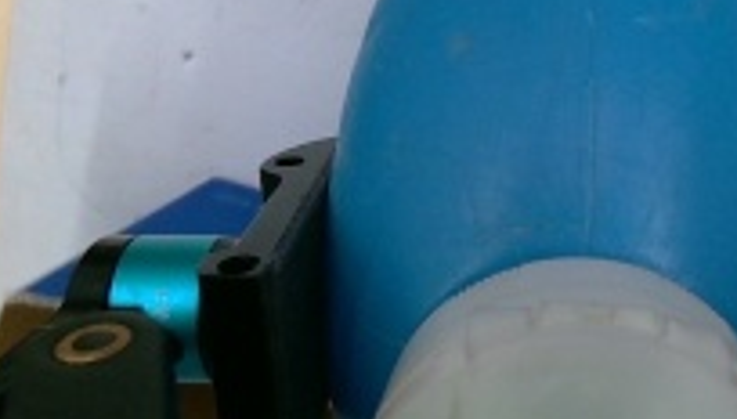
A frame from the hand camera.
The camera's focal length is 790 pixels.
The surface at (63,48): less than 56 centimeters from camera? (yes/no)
yes
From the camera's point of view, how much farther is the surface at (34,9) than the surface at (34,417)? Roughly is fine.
around 35 centimeters
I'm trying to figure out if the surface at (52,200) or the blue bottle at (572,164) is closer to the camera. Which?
the blue bottle at (572,164)
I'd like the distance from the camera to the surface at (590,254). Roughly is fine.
around 8 centimeters
